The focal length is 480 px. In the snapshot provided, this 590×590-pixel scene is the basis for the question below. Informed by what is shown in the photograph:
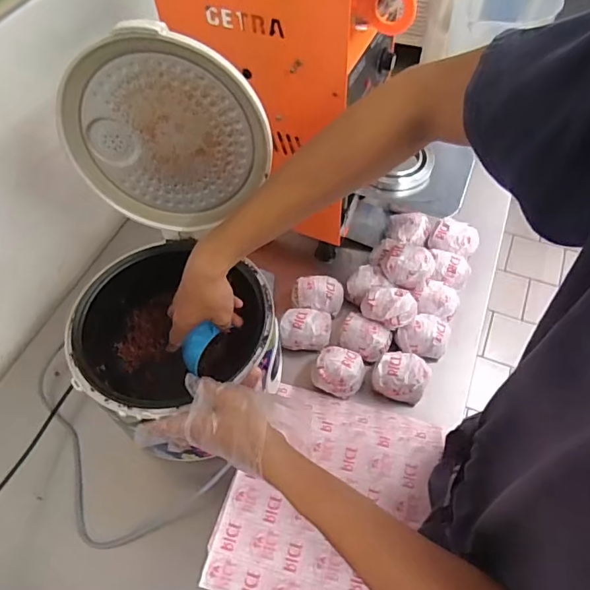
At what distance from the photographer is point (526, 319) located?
179.2 centimetres

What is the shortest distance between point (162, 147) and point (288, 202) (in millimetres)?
230

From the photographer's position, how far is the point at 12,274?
0.79 metres

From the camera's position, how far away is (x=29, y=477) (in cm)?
68.8

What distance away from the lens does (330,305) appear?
2.609ft

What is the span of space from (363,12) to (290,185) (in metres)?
0.26

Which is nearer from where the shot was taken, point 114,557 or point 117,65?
point 117,65

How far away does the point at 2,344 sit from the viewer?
31.62 inches

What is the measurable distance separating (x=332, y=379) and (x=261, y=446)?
269 millimetres

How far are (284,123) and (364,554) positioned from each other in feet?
1.79

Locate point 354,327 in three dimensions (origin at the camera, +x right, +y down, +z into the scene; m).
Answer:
(0.093, 0.050, 0.761)

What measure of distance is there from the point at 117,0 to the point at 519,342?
1.58 metres

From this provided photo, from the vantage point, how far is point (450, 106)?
0.38 metres

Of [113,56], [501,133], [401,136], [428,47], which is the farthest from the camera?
[428,47]

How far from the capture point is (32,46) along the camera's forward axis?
2.318ft

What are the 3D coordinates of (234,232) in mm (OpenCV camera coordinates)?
(-59, -61, 476)

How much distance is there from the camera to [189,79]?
1.752 ft

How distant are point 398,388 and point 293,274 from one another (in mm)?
280

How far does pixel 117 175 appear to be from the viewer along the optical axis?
62.8 centimetres

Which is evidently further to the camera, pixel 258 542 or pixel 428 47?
pixel 428 47

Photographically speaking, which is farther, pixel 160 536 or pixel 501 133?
pixel 160 536

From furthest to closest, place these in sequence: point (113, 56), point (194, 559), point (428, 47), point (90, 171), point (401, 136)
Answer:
1. point (428, 47)
2. point (194, 559)
3. point (90, 171)
4. point (113, 56)
5. point (401, 136)

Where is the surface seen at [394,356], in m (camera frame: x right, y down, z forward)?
(0.148, 0.091, 0.718)
